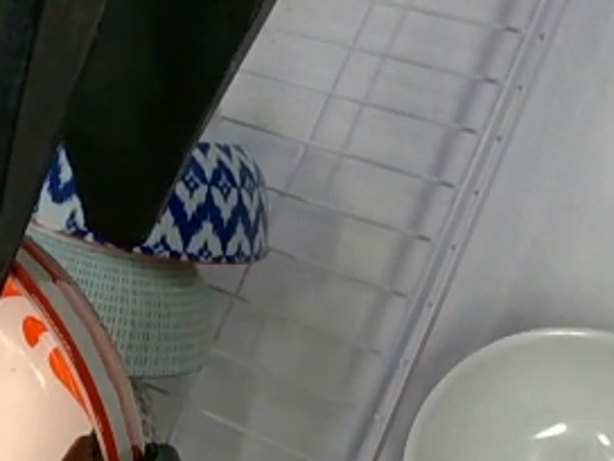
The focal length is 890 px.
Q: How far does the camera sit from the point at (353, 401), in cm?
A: 41.2 cm
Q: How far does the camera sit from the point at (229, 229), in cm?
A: 34.3 cm
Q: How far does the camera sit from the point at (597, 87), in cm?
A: 45.4 cm
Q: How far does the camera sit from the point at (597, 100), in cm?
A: 45.1 cm
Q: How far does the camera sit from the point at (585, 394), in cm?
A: 35.9 cm
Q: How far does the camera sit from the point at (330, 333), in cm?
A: 42.8 cm
